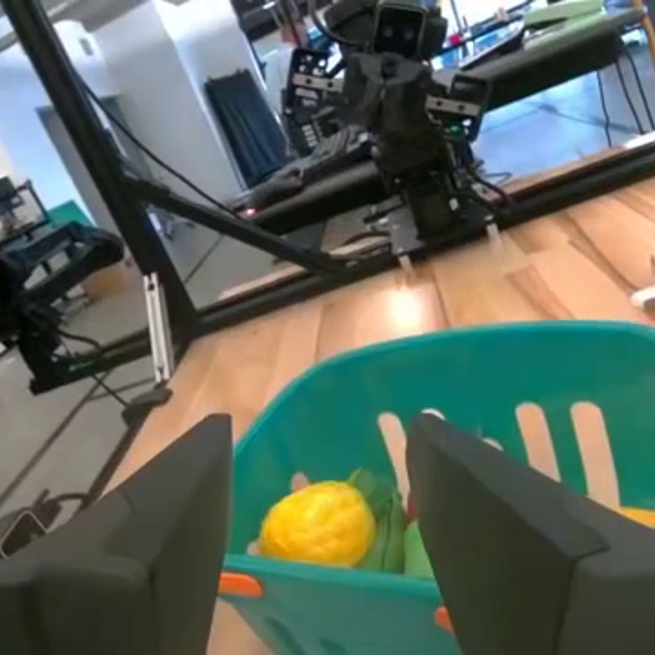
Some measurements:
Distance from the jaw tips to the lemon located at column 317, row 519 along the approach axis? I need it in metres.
0.135 metres forward.
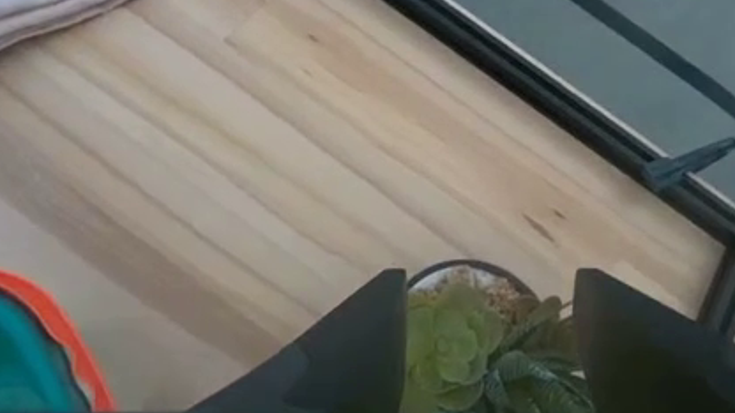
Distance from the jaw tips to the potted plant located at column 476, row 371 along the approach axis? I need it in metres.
0.138 metres forward.
